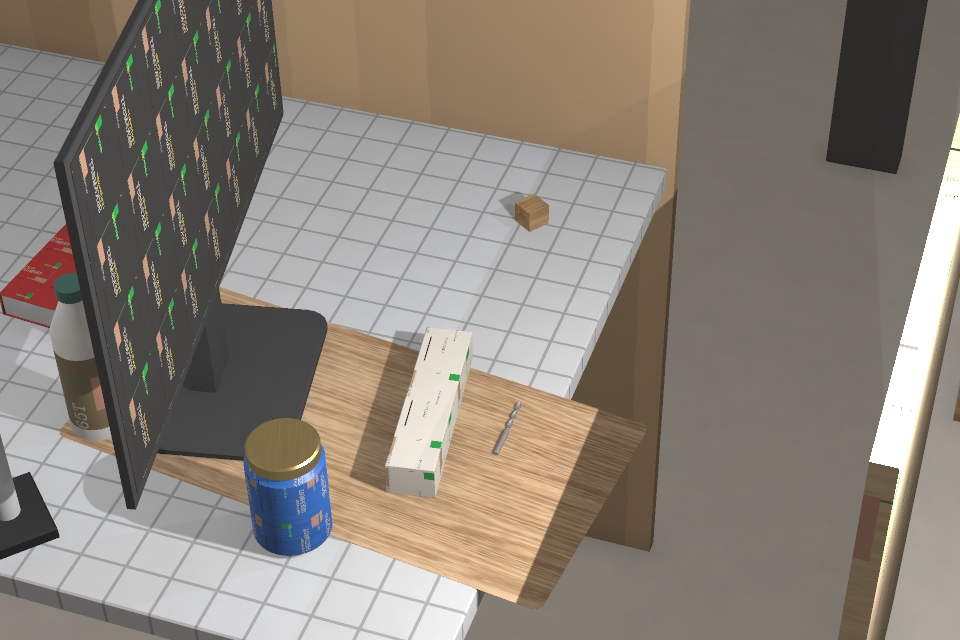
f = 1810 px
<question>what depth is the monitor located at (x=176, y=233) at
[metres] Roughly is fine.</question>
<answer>About 1.6 m.</answer>
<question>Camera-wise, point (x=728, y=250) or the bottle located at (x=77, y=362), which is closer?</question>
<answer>It's the bottle located at (x=77, y=362).</answer>
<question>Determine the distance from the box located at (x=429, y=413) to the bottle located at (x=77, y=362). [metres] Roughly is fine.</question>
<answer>Roughly 0.3 m.</answer>
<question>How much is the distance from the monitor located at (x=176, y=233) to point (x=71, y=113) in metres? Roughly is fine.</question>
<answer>I'd say 0.7 m.</answer>
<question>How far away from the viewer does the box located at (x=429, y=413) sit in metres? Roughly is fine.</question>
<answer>The box located at (x=429, y=413) sits about 1.8 m away.</answer>
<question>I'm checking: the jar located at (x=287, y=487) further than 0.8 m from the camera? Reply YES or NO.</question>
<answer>YES</answer>
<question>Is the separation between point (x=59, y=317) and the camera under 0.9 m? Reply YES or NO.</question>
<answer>NO</answer>
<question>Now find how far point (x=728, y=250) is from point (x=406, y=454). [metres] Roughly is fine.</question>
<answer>Roughly 1.4 m.</answer>
